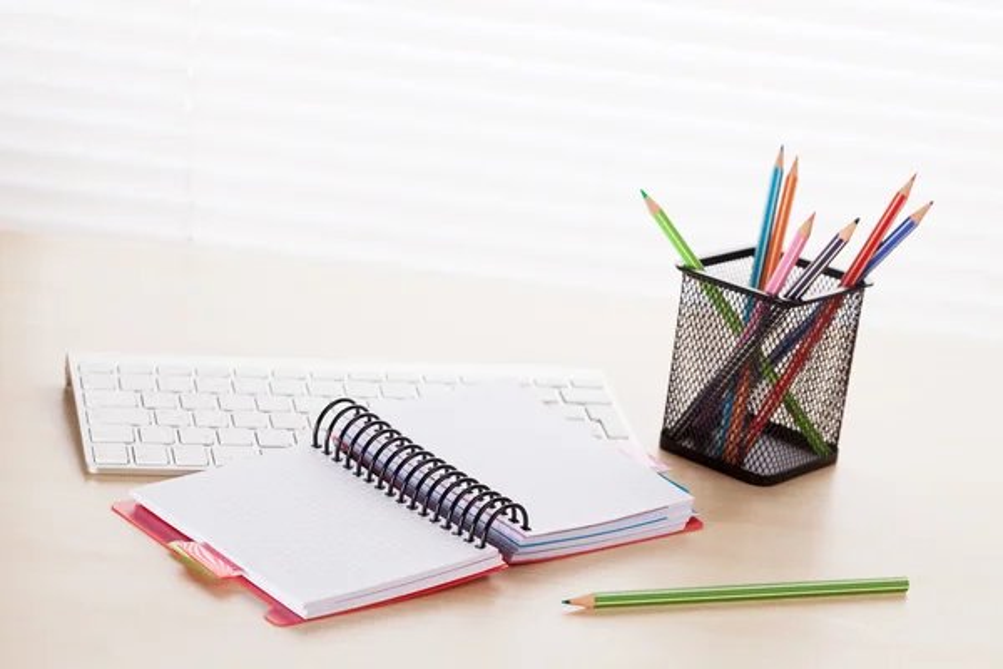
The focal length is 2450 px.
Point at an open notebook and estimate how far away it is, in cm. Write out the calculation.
Location: (407, 504)
Opposite edges: (121, 514), (687, 494)
Size in the image = √((687 − 121)² + (514 − 494)²) = 566 px
Real size ≈ 26.7 cm
Distance = focal length × real size ÷ size in the image = 2450 × 26.7 ÷ 566 = 115.6 cm
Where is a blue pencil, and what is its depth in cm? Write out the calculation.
Location: (756, 268)
Opposite edges: (719, 452), (783, 148)
Size in the image = √((783 − 719)² + (452 − 148)²) = 311 px
Real size ≈ 15.8 cm
Distance = focal length × real size ÷ size in the image = 2450 × 15.8 ÷ 311 = 124.5 cm
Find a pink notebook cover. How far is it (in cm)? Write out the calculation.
Location: (276, 607)
Opposite edges: (112, 507), (504, 567)
Size in the image = √((504 − 112)² + (567 − 507)²) = 397 px
Real size ≈ 18.3 cm
Distance = focal length × real size ÷ size in the image = 2450 × 18.3 ÷ 397 = 112.9 cm
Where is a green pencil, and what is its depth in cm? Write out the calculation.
Location: (741, 594)
Opposite edges: (564, 601), (908, 584)
Size in the image = √((908 − 564)² + (601 − 584)²) = 344 px
Real size ≈ 15.9 cm
Distance = focal length × real size ÷ size in the image = 2450 × 15.9 ÷ 344 = 113.2 cm
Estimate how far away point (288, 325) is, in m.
1.39
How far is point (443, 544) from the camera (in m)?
1.12
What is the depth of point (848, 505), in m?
1.25
